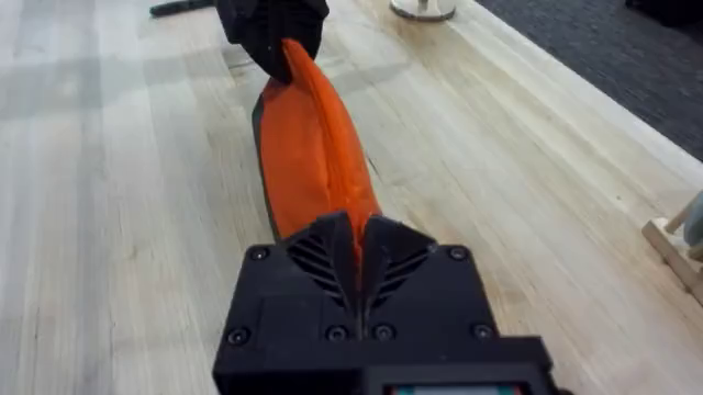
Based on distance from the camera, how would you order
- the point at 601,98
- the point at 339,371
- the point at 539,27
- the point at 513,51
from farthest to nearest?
the point at 539,27 → the point at 513,51 → the point at 601,98 → the point at 339,371

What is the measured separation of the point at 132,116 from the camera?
412 mm

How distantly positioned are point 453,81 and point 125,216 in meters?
0.375

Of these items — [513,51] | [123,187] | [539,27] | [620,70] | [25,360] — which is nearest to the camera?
[25,360]

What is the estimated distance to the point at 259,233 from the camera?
324mm

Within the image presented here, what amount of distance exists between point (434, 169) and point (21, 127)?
40.4 centimetres

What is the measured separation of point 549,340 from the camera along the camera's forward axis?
10.84 inches

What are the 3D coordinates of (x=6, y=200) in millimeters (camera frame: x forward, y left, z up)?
(333, 291, -7)

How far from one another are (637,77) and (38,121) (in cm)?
262.9

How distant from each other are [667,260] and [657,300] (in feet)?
0.140

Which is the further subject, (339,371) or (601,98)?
(601,98)

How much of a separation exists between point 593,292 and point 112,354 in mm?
338

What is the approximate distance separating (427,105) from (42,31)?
0.499m

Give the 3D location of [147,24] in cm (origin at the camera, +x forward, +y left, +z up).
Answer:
(54.2, 28.2, 22.7)

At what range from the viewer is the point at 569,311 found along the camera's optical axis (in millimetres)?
291

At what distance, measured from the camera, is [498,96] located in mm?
469

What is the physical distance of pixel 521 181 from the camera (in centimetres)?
37.7

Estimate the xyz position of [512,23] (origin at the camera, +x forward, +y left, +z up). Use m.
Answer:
(2.542, -0.989, 1.069)

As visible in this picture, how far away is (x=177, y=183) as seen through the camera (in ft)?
1.163

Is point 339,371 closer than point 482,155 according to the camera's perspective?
Yes

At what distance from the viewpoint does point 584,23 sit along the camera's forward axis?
101.89 inches

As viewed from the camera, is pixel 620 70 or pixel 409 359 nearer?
pixel 409 359

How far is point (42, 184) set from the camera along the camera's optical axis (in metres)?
0.346
